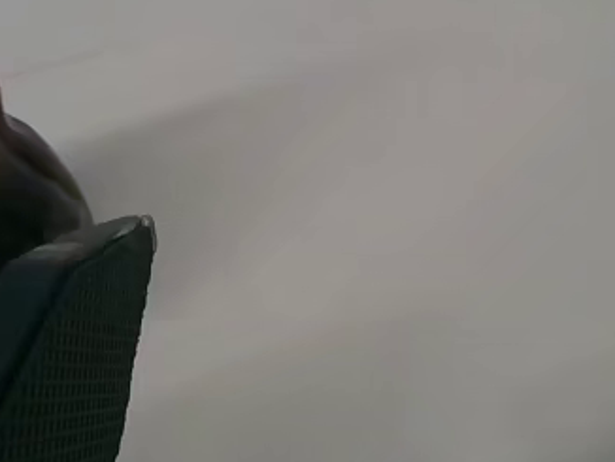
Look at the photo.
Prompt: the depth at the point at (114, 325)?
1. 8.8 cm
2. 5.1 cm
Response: 1. 8.8 cm

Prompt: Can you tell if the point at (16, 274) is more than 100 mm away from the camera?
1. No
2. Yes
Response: 1. No

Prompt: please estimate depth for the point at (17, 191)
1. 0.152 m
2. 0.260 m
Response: 1. 0.152 m

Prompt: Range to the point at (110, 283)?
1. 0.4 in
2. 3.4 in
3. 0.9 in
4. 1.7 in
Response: 2. 3.4 in

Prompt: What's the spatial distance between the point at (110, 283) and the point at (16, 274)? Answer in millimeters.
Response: 13 mm

